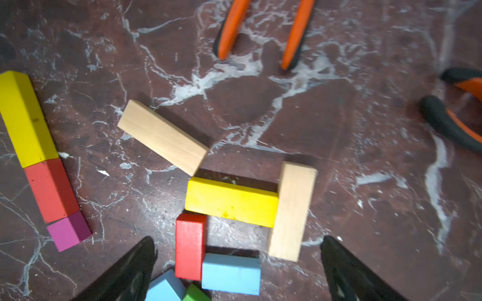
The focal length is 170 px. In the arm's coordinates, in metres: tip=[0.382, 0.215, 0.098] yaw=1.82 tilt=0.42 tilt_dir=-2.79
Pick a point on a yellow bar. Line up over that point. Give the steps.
Yellow bar: at (213, 198)
Where the gripper would land: (241, 198)
Error right in the picture ≈ -0.028 m
Error up in the picture ≈ 0.000 m
Picture right, in the arm's axes = (cos(yaw), sin(yaw)) = (cos(1.82), sin(1.82)) = (-0.247, 0.969)
Picture up, in the arm's axes = (-sin(yaw), cos(yaw)) = (-0.969, -0.247)
Move = error right × picture right + error up × picture up = -0.028 × (-0.247, 0.969) + 0.000 × (-0.969, -0.247) = (0.007, -0.027) m
Goal = tip + move = (0.382, 0.215) + (0.007, -0.027) = (0.389, 0.188) m
Distance to move = √(0.007² + (-0.027)²) = 0.028 m
Lined up already (within 0.02 m)? 0.028 ≥ 0.02, so no
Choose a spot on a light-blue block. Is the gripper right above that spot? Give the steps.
Light-blue block: at (231, 274)
Where the gripper would land: (241, 198)
Error right in the picture ≈ -0.009 m
Error up in the picture ≈ -0.076 m
Picture right, in the arm's axes = (cos(yaw), sin(yaw)) = (cos(1.82), sin(1.82)) = (-0.247, 0.969)
Picture up, in the arm's axes = (-sin(yaw), cos(yaw)) = (-0.969, -0.247)
Move = error right × picture right + error up × picture up = -0.009 × (-0.247, 0.969) + (-0.076) × (-0.969, -0.247) = (0.076, 0.010) m
Goal = tip + move = (0.382, 0.215) + (0.076, 0.010) = (0.458, 0.225) m
Distance to move = √(0.076² + 0.010²) = 0.077 m
Lined up (within 0.02 m)? 0.077 ≥ 0.02, so no
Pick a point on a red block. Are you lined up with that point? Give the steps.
Red block: at (191, 224)
Where the gripper would land: (241, 198)
Error right in the picture ≈ -0.051 m
Error up in the picture ≈ -0.026 m
Picture right, in the arm's axes = (cos(yaw), sin(yaw)) = (cos(1.82), sin(1.82)) = (-0.247, 0.969)
Picture up, in the arm's axes = (-sin(yaw), cos(yaw)) = (-0.969, -0.247)
Move = error right × picture right + error up × picture up = -0.051 × (-0.247, 0.969) + (-0.026) × (-0.969, -0.247) = (0.038, -0.043) m
Goal = tip + move = (0.382, 0.215) + (0.038, -0.043) = (0.420, 0.172) m
Distance to move = √(0.038² + (-0.043)²) = 0.057 m
Lined up (within 0.02 m)? 0.057 ≥ 0.02, so no
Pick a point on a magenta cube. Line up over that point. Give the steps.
Magenta cube: at (69, 230)
Where the gripper would land: (241, 198)
Error right in the picture ≈ -0.186 m
Error up in the picture ≈ -0.039 m
Picture right, in the arm's axes = (cos(yaw), sin(yaw)) = (cos(1.82), sin(1.82)) = (-0.247, 0.969)
Picture up, in the arm's axes = (-sin(yaw), cos(yaw)) = (-0.969, -0.247)
Move = error right × picture right + error up × picture up = -0.186 × (-0.247, 0.969) + (-0.039) × (-0.969, -0.247) = (0.084, -0.171) m
Goal = tip + move = (0.382, 0.215) + (0.084, -0.171) = (0.466, 0.044) m
Distance to move = √(0.084² + (-0.171)²) = 0.191 m
Lined up already (within 0.02 m)? 0.191 ≥ 0.02, so no
